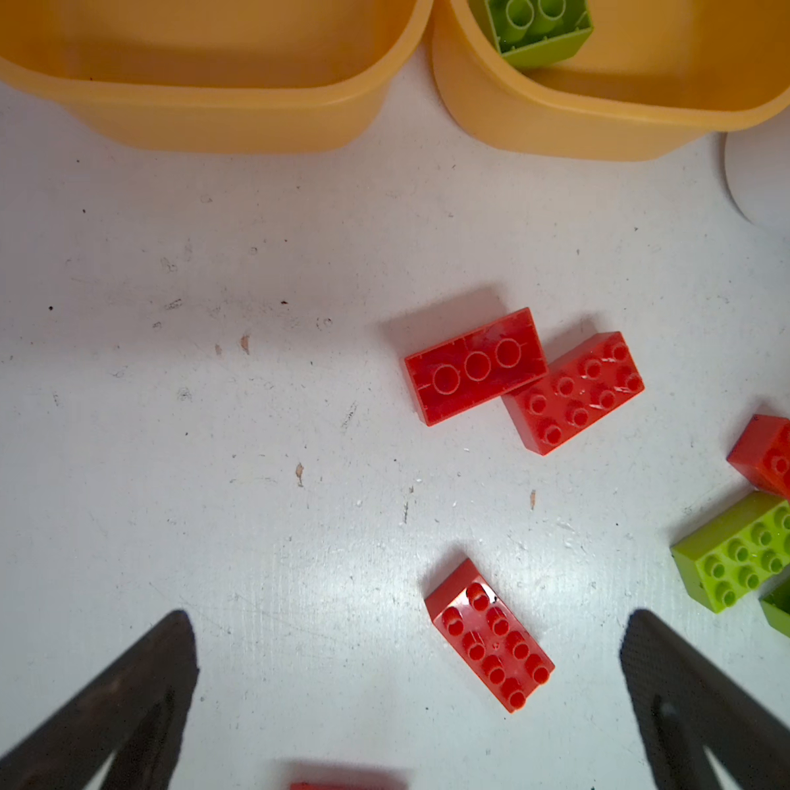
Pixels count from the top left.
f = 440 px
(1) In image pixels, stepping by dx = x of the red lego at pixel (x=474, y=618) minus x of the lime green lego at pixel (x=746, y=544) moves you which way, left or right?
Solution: Left
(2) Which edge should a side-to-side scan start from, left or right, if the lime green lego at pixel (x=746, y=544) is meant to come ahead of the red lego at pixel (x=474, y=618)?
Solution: Right
